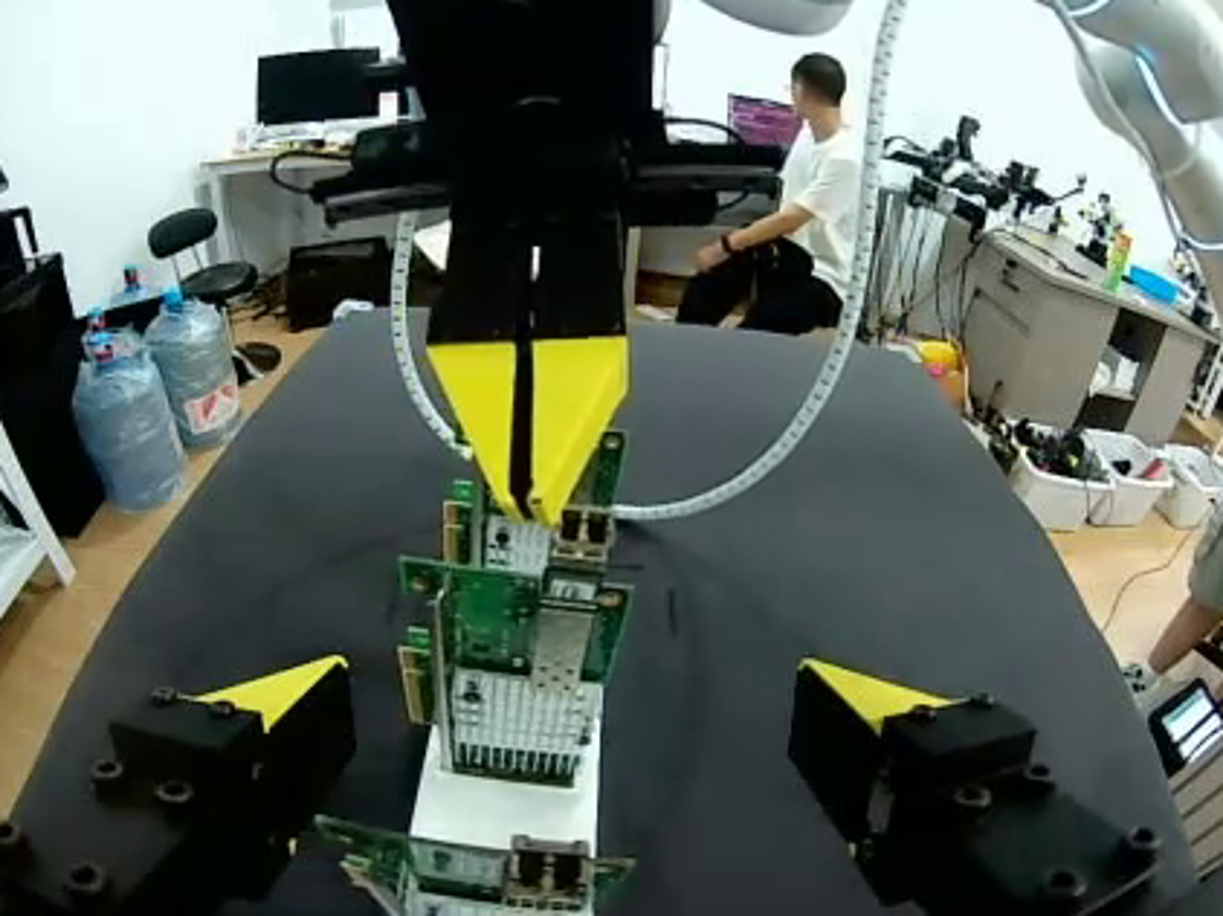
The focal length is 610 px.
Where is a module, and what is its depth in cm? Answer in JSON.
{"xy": [514, 662], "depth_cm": 17.7}
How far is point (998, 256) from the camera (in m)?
1.60
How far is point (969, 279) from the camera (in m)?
1.77
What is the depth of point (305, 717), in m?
0.08
